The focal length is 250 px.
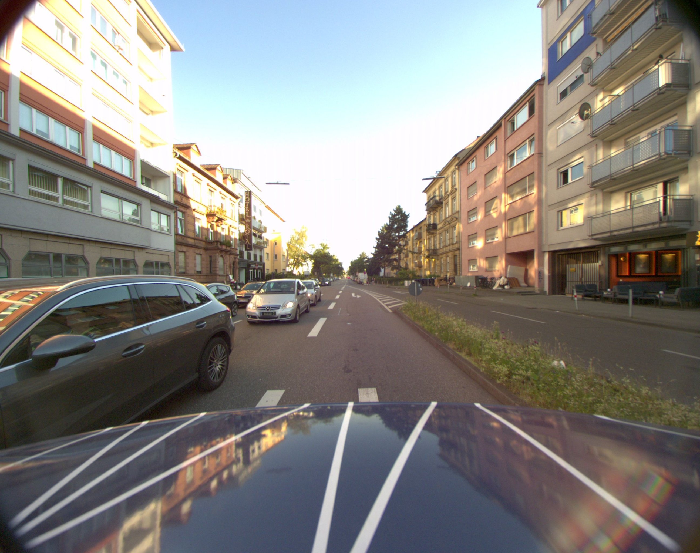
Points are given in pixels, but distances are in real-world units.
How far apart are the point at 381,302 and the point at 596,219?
13.1 metres

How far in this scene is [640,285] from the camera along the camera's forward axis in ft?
41.2

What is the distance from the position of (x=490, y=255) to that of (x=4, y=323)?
28.5m

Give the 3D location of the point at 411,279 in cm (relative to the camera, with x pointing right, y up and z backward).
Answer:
(1043, -9, -4265)

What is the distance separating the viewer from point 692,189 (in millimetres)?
10065

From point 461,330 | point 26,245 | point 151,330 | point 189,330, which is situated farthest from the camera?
point 26,245

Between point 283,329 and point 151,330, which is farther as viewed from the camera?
point 283,329

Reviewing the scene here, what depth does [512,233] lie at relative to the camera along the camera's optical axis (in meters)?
21.1

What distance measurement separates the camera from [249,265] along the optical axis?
126ft

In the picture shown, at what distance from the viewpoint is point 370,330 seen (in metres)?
7.75

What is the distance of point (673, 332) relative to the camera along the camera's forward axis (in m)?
7.22

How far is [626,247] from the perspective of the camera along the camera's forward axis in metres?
12.7

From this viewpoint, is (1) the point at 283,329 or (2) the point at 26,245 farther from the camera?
(2) the point at 26,245

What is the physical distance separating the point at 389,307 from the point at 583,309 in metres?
9.24

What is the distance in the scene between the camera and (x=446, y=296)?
799 inches

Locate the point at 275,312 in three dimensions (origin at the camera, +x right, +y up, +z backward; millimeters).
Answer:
(-2504, -1107, -8115)

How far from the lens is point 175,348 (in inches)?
107

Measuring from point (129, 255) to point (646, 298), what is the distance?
98.9 feet

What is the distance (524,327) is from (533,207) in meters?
14.6

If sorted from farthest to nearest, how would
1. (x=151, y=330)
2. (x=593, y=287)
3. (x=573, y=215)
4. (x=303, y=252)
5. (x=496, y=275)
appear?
(x=303, y=252) > (x=496, y=275) > (x=573, y=215) > (x=593, y=287) > (x=151, y=330)

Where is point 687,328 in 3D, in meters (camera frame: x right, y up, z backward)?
(10.21, -1.50, -7.48)

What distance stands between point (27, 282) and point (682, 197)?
3038 centimetres

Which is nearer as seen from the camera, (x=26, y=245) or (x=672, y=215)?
(x=672, y=215)
